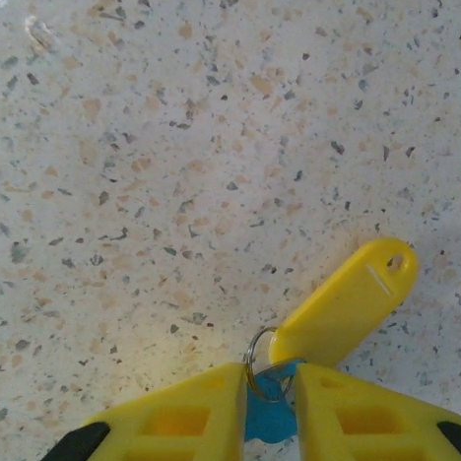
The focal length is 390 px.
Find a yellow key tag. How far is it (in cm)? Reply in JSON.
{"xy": [374, 281], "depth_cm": 10.3}
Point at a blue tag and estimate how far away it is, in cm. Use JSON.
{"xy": [271, 421], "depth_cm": 10.0}
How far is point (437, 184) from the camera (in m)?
0.109
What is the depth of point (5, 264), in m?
0.080
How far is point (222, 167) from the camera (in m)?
0.090
